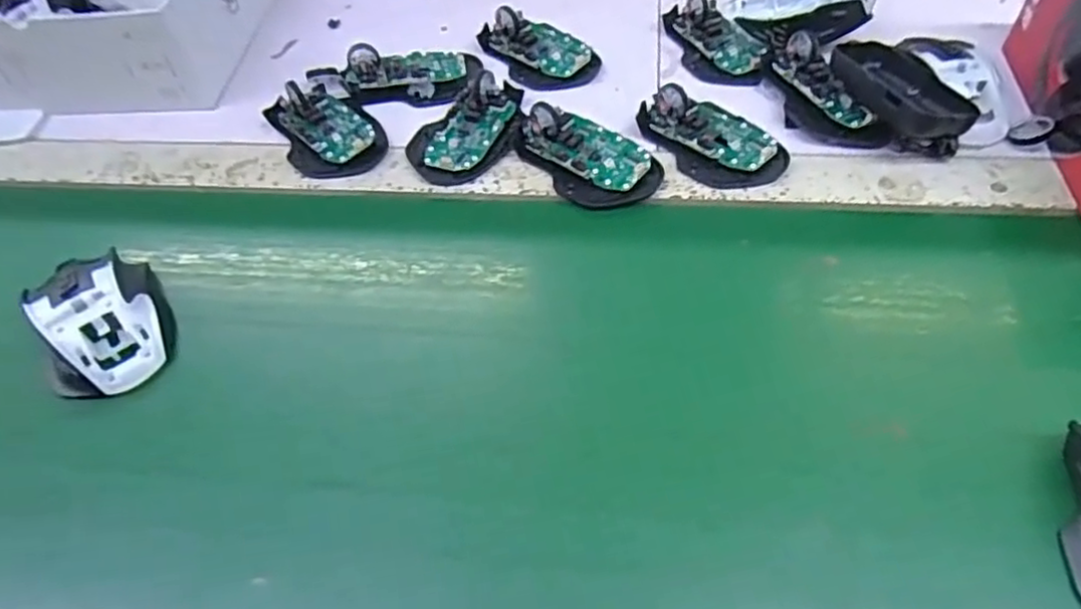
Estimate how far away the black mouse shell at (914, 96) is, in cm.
48.4
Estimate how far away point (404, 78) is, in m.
0.547
